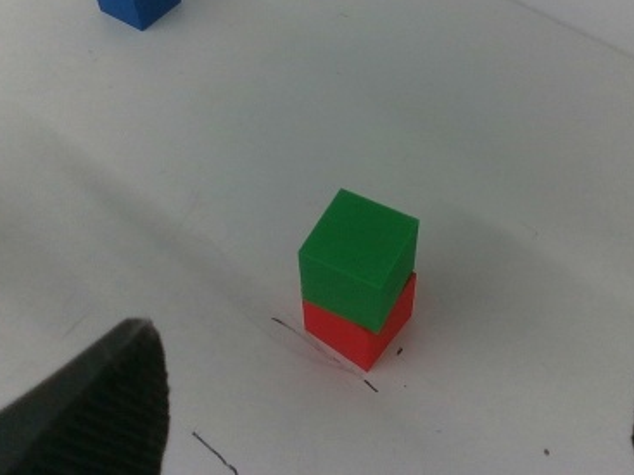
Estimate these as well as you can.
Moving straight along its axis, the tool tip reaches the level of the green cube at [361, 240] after 0.28 m.
